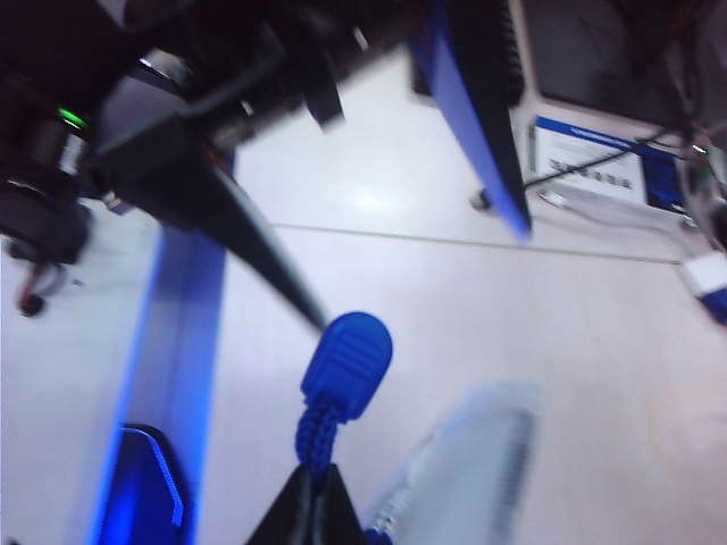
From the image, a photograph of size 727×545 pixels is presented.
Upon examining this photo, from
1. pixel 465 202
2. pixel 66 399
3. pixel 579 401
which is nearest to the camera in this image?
pixel 66 399

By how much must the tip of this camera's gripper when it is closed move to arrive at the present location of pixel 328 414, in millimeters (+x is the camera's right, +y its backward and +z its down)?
(1, -6, -9)

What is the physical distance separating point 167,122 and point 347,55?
6.6 centimetres

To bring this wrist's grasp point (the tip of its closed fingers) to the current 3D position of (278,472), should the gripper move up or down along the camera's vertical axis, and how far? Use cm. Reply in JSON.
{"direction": "down", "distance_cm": 12.0}

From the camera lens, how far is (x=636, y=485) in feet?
1.488

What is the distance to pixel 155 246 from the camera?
0.469 meters

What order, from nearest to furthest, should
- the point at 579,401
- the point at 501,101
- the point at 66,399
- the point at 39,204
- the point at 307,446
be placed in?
1. the point at 307,446
2. the point at 501,101
3. the point at 39,204
4. the point at 66,399
5. the point at 579,401

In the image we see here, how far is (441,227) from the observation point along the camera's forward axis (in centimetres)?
54.2

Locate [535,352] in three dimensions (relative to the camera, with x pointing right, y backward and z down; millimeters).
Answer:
(159, -496, 78)

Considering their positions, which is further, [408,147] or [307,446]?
[408,147]

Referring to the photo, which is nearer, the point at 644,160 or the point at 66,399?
the point at 66,399

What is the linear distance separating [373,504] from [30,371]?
0.937 ft

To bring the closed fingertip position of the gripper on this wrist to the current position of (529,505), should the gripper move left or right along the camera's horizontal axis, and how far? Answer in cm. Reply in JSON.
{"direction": "right", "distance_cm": 14.1}

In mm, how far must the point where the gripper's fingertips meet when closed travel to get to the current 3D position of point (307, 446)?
6

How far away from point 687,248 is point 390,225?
351 mm

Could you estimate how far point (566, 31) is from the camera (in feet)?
2.384

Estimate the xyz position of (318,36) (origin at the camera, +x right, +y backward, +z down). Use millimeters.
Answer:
(-17, -172, -78)

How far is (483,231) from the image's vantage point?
55.1 centimetres

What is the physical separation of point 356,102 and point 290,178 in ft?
0.451

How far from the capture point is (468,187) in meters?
0.575

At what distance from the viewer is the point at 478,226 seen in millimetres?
552

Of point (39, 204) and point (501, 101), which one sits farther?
point (39, 204)

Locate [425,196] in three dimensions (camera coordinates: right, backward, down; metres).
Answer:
(0.060, -0.558, -0.080)

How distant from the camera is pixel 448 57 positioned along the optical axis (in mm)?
167

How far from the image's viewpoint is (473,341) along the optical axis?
488mm

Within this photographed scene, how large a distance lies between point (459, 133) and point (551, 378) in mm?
360

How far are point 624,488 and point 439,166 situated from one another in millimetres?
363
